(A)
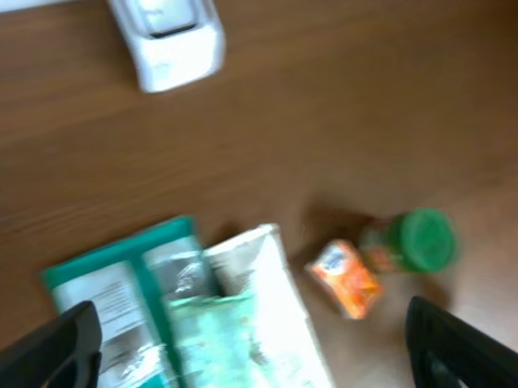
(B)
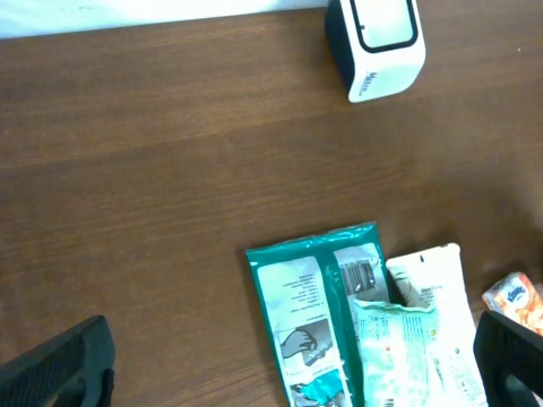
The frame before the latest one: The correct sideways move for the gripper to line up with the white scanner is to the left.
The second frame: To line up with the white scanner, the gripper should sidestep right.
